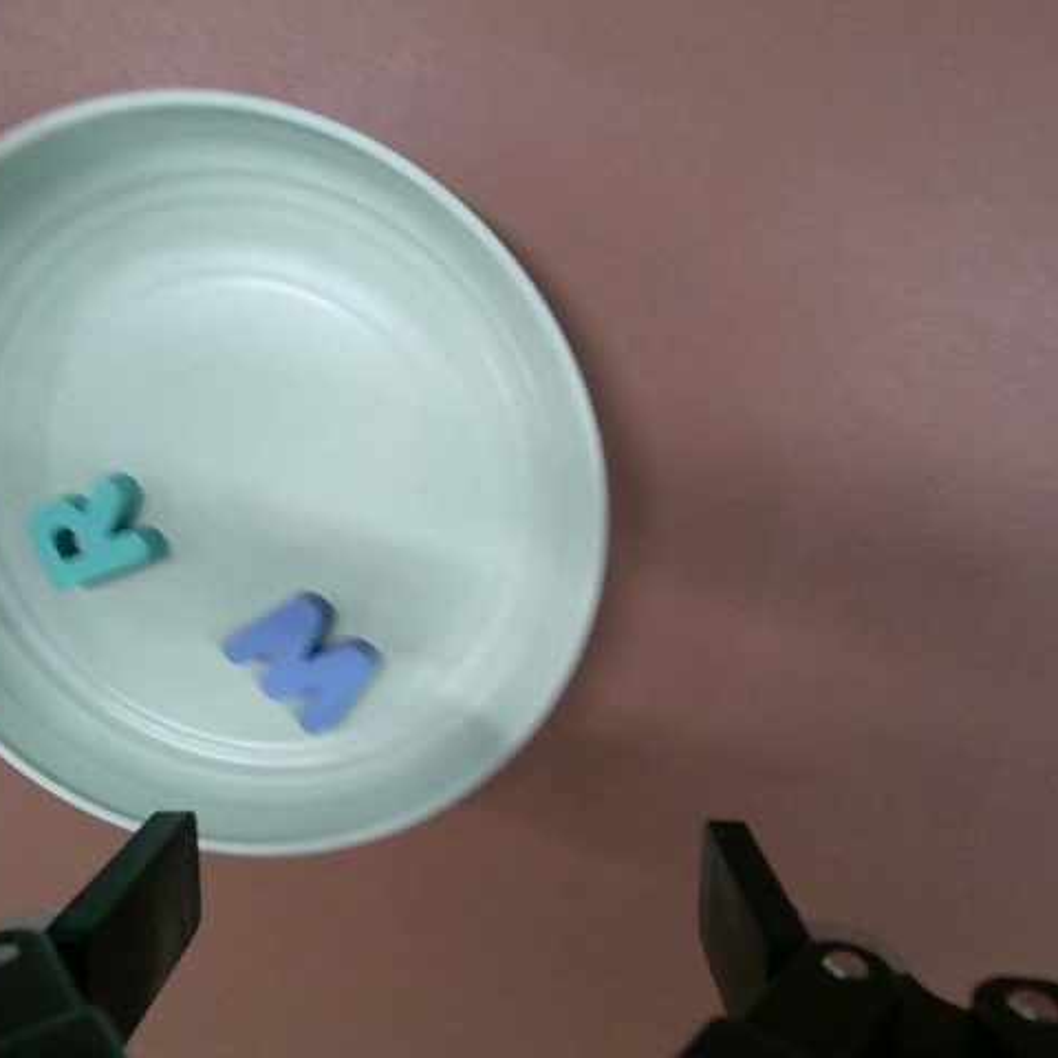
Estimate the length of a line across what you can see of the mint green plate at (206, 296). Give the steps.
Physical span ~ 19.7 cm
Opposite edges: (0, 136), (446, 806)
Span in pixels = sqrt((446 - 0)**2 + (806 - 136)**2) = 805 px
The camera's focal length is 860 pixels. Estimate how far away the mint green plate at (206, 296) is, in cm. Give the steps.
Depth = focal length * physical span / span in pixels = 860 * 19.7 / 805 = 21.0 cm
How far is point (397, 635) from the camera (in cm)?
24.8
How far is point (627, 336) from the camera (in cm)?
22.5
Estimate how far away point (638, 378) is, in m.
0.228
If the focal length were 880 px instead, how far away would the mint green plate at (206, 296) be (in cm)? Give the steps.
Depth = focal length * physical span / span in pixels = 880 * 19.7 / 805 = 21.5 cm
